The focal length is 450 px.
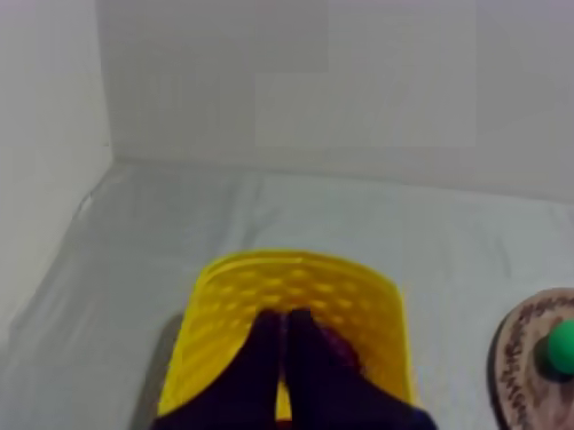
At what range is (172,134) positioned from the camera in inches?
29.20

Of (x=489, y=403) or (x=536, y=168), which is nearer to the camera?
(x=489, y=403)

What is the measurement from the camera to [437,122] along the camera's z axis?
2.222 feet

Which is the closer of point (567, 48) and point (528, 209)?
point (567, 48)

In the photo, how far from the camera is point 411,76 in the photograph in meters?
0.641

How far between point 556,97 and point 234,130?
0.548m

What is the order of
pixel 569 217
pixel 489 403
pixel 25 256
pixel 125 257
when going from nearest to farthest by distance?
pixel 489 403 < pixel 25 256 < pixel 125 257 < pixel 569 217

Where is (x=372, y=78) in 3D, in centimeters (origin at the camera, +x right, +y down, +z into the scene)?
(13.3, -21.0, 65.1)

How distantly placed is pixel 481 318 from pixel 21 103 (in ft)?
2.078

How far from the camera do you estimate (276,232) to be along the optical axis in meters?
0.627

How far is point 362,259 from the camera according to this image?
0.587m

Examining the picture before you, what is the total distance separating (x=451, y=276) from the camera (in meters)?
0.563

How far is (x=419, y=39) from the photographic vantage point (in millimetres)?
606

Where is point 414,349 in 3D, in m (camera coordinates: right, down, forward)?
(0.145, 0.152, 0.474)

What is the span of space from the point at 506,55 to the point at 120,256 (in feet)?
2.130

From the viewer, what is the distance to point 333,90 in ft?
2.196

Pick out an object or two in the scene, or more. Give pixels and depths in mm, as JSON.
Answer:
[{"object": "pear", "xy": [573, 345], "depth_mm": 417}, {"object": "basket", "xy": [290, 269], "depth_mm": 446}]

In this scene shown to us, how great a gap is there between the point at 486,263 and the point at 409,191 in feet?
0.634
